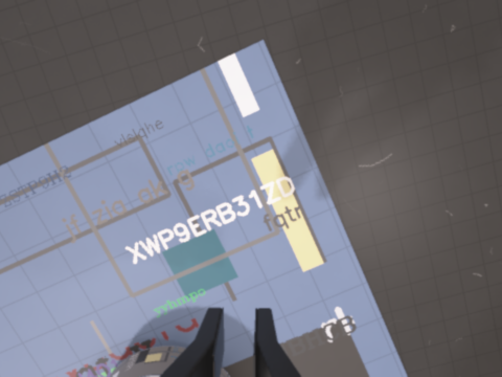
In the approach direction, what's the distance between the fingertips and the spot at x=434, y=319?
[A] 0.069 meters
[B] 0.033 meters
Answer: A
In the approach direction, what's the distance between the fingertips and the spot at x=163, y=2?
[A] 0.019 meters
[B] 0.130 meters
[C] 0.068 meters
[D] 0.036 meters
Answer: C
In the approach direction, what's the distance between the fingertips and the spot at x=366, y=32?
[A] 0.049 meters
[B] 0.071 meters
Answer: B
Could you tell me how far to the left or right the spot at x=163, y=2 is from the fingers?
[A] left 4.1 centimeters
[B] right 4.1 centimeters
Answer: A
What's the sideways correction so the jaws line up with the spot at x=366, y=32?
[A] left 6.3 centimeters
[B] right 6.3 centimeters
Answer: B
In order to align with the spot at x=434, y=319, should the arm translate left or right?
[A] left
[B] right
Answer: B
